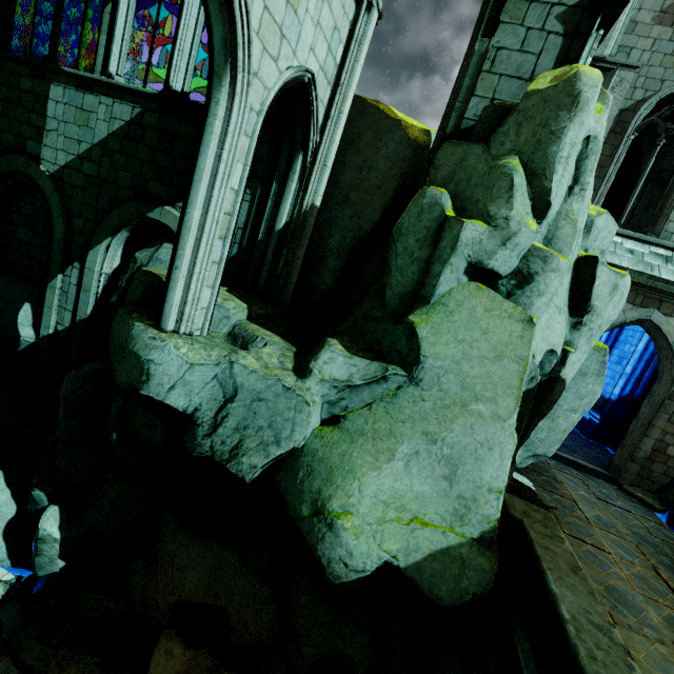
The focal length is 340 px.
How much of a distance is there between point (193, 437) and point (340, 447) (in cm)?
261

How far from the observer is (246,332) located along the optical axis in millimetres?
6648

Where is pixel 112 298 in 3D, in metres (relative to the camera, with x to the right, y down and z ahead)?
(-6.23, -1.07, 9.34)

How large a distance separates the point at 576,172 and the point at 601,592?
23.4 feet

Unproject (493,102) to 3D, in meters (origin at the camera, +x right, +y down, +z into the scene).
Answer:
(2.73, -4.09, 5.89)

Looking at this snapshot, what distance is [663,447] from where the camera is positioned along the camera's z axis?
10.5 m

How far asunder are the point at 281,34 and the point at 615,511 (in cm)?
1316

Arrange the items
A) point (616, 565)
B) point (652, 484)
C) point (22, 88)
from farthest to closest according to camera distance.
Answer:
point (652, 484) → point (22, 88) → point (616, 565)

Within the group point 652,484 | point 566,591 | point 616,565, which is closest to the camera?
point 566,591

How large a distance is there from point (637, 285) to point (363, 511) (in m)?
11.0

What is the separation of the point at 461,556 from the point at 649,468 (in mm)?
10310

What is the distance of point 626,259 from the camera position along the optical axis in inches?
400

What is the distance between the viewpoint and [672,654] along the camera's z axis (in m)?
4.84

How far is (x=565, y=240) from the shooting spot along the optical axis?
5629 millimetres

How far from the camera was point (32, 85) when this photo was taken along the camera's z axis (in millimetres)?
9539

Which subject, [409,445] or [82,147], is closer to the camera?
[409,445]

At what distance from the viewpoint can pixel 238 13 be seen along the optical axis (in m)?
4.35

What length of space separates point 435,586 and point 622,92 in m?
14.0

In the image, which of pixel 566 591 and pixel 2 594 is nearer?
pixel 566 591

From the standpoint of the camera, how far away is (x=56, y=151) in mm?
9586

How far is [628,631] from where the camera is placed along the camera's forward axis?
5031 mm

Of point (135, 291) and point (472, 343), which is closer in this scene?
point (472, 343)

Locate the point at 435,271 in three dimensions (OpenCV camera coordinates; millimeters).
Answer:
(1572, -1051, 5379)
